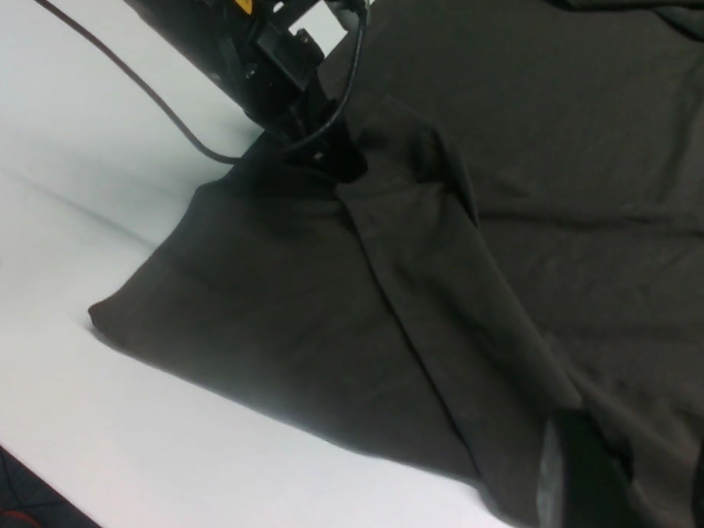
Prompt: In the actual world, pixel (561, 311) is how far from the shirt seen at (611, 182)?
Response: roughly 0.115 m

